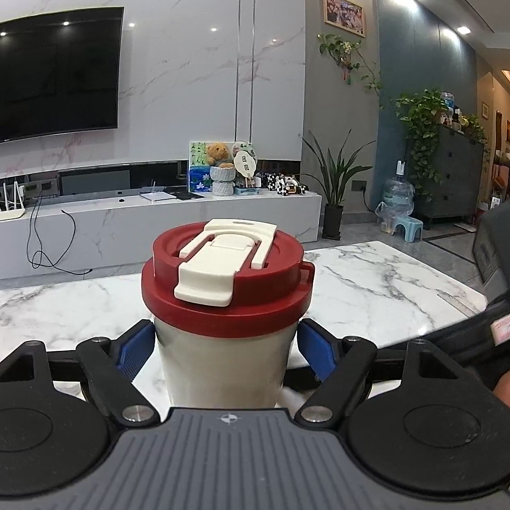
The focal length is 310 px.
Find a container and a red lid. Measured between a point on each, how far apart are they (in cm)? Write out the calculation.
Container: at (227, 297), depth ≈ 10.0 cm
Red lid: at (271, 297), depth ≈ 10.6 cm
Difference across the image ≈ 1.5 cm
Depth difference = 10.6 - 10.0 = 0.6 cm
Straight-line distance = sqrt(difference across the image^2 + depth difference^2) = sqrt(1.5^2 + 0.6^2) = 1.6 cm
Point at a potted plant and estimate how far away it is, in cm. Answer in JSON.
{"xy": [339, 171], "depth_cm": 182.5}
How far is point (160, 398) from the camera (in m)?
0.27
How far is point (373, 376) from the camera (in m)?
0.09
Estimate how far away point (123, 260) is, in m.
1.48
